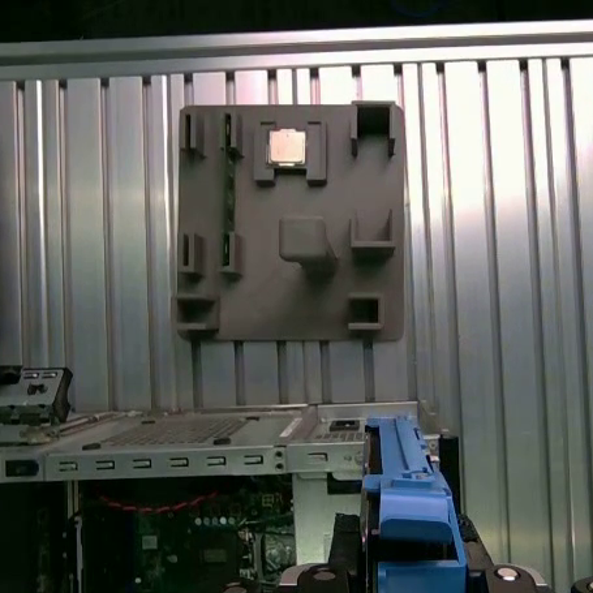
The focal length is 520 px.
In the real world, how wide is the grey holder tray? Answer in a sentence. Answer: The estimated width of the grey holder tray is 20.5cm.
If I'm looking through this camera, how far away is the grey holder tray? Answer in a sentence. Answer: The depth of the grey holder tray is 33.2cm.
